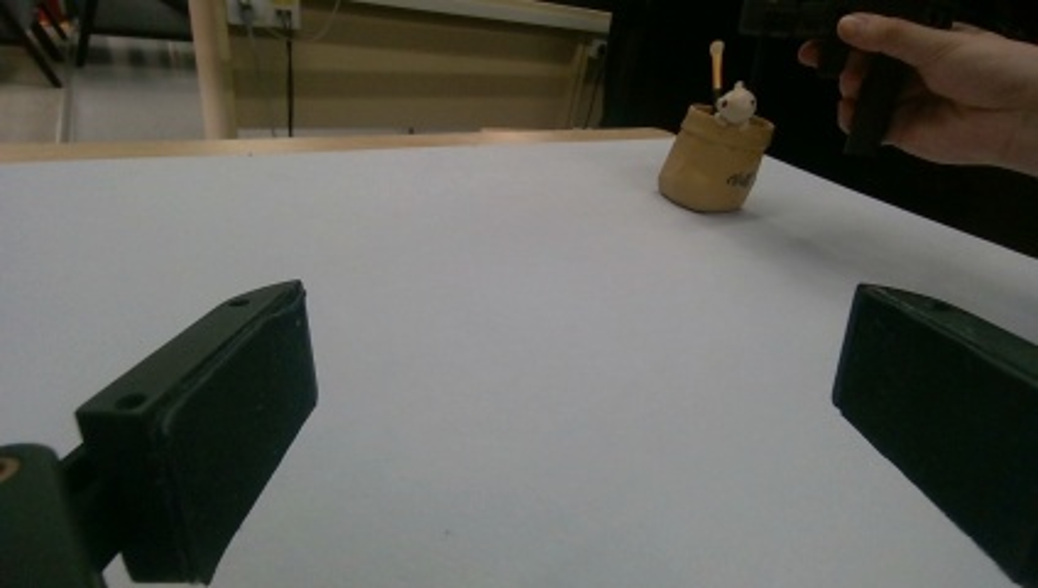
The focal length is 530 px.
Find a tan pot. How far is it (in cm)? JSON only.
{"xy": [708, 175], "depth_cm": 44.1}
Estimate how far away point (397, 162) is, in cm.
43.6
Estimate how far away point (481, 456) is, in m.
0.197
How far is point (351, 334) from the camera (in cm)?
24.4
